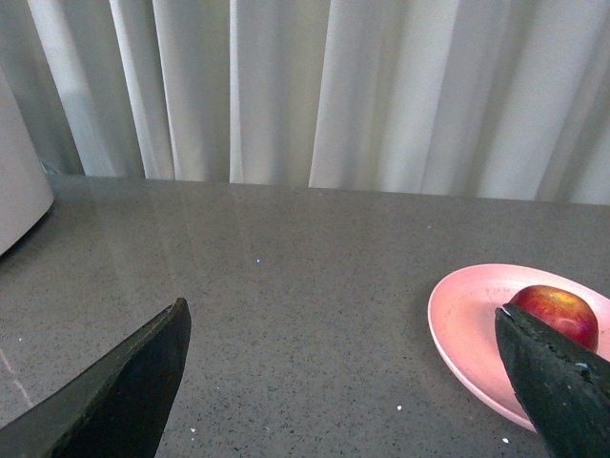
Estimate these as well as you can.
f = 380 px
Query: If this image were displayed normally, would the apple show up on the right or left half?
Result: right
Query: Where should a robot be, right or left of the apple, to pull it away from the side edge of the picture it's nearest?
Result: left
